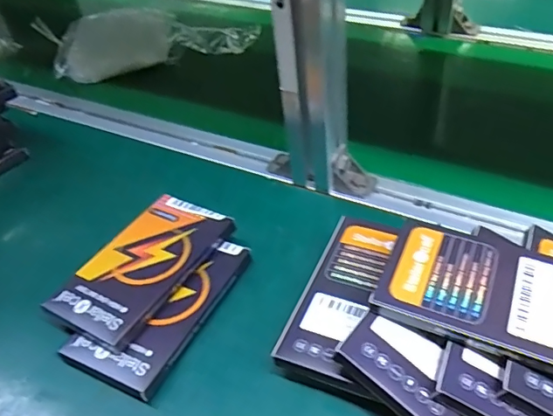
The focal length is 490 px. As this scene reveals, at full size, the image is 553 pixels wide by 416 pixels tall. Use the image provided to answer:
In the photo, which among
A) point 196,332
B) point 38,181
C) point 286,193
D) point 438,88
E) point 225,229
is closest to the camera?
point 196,332

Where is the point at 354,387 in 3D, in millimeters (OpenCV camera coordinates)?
(48, 112, 296)

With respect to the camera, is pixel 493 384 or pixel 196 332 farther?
pixel 196 332

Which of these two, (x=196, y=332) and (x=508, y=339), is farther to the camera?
(x=196, y=332)

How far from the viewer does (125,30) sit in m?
0.68

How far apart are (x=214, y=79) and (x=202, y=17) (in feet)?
0.54

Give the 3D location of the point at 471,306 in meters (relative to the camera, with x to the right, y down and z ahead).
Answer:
(0.115, 0.058, 0.278)

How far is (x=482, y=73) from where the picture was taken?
26.59 inches

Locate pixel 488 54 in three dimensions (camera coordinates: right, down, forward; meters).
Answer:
(0.284, -0.205, 0.647)

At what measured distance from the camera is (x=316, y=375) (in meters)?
0.30

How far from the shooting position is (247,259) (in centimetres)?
39.3

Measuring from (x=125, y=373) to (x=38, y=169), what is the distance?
1.047 feet

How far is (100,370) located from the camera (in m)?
0.34

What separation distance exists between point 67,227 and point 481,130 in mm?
590

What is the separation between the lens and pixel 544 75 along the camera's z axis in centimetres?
63.6

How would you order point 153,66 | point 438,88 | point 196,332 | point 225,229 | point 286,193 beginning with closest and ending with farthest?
point 196,332 < point 225,229 < point 286,193 < point 153,66 < point 438,88

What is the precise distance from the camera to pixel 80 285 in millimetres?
370

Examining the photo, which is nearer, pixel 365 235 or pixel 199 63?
pixel 365 235

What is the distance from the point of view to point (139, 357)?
33.1 centimetres

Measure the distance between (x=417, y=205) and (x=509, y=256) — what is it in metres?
0.14

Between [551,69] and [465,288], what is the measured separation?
1.551 feet

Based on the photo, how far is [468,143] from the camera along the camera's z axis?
74.6 centimetres

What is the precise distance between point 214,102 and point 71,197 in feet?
0.86
